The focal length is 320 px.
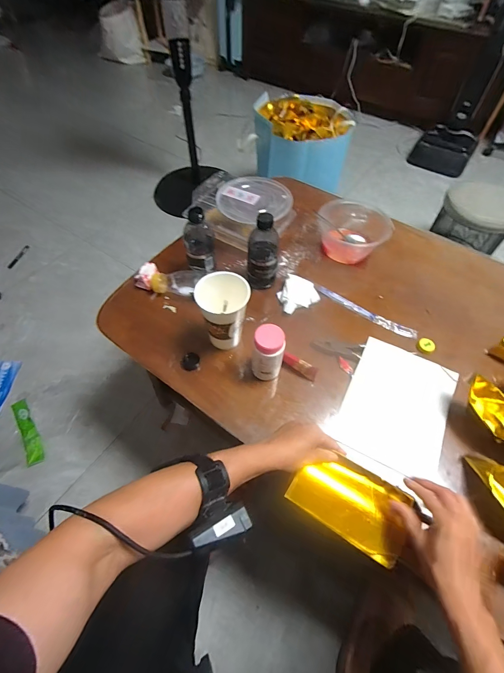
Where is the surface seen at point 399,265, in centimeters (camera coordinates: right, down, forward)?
(34.4, -16.6, 74.4)

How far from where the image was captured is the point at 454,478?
488 millimetres

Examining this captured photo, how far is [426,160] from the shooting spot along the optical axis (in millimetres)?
1801

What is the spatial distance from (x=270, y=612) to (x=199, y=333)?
2.187ft

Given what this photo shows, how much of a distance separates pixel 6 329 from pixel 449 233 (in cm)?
173.7

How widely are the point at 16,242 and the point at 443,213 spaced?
1.760 meters

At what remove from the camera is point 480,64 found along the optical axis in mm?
1547

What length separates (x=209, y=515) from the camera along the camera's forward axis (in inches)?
13.92

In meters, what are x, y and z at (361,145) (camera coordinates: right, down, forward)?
(0.665, -1.159, 1.931)

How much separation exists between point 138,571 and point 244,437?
22.3cm

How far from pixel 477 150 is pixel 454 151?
27.2 centimetres

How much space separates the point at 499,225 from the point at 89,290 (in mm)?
1612

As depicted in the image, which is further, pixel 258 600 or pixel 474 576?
pixel 258 600

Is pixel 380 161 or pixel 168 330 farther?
pixel 380 161

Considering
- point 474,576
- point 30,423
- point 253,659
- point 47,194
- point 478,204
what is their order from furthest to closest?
point 47,194, point 478,204, point 30,423, point 253,659, point 474,576

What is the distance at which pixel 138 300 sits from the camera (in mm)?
661

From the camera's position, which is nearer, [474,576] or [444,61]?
[474,576]

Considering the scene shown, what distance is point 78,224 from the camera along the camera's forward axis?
144.6cm

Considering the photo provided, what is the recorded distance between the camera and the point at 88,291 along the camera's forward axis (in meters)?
1.382

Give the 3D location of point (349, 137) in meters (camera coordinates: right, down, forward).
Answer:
(0.373, -0.765, 1.225)

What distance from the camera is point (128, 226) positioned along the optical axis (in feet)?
4.837

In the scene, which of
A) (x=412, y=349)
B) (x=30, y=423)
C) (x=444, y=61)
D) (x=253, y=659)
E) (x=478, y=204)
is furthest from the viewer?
(x=444, y=61)

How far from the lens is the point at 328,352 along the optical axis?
0.600 metres
